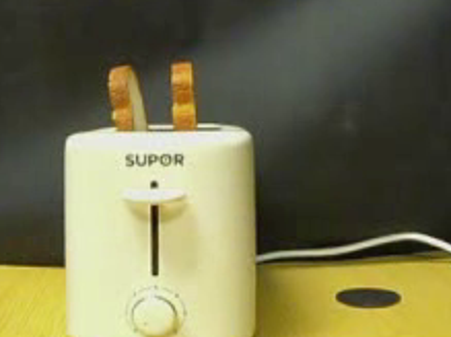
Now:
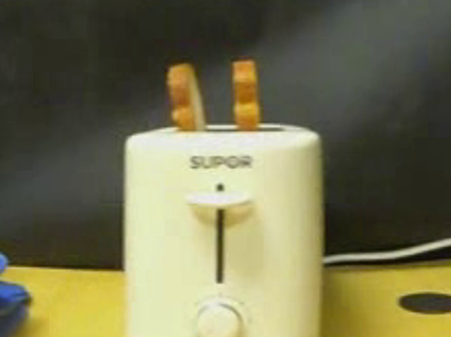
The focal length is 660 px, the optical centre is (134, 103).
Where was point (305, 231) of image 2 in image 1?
[238, 226]
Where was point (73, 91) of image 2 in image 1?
[19, 92]
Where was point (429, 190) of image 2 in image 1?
[367, 188]
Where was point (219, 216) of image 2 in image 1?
[153, 212]
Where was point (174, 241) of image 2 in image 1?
[112, 236]
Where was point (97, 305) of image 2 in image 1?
[42, 299]
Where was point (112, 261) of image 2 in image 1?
[54, 257]
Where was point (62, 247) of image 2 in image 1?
[8, 244]
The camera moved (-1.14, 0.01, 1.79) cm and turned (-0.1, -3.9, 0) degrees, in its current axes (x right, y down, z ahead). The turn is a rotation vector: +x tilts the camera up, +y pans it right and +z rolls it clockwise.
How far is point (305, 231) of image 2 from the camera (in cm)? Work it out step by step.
In image 1: (238, 226)
Lens distortion: too large to triangulate
Depth ≈ 38.3 cm
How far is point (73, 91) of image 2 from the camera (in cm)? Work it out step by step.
In image 1: (19, 92)
Lens distortion: small
Without the rotation = (19, 92) rotated by (0.1, 3.9, 0) degrees = (65, 91)
Parallax in x = 65 - 73 = -8 px, too small to triangulate
Depth ≈ 66.6 cm
